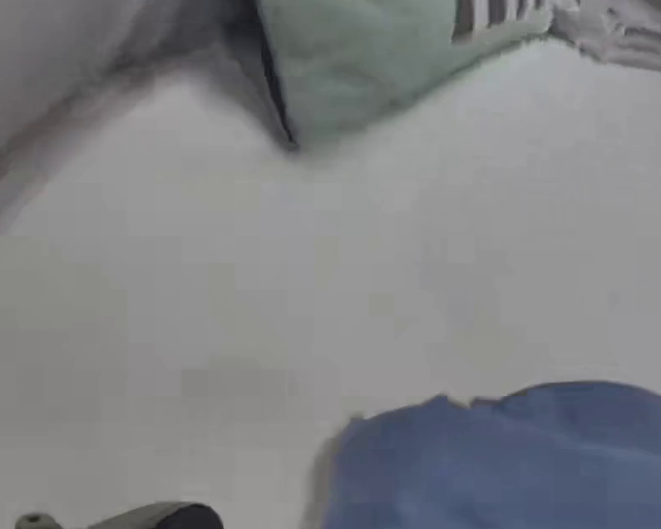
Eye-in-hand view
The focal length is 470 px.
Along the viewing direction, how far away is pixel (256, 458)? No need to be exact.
170 millimetres

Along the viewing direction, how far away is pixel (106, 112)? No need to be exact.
281 millimetres

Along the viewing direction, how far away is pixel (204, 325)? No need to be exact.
202 millimetres

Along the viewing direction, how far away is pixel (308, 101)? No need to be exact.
263 millimetres

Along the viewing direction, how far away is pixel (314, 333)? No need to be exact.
205 millimetres

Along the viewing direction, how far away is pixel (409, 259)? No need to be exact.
236 millimetres

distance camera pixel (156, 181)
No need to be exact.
250 millimetres

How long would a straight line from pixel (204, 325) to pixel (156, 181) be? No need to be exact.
93 millimetres

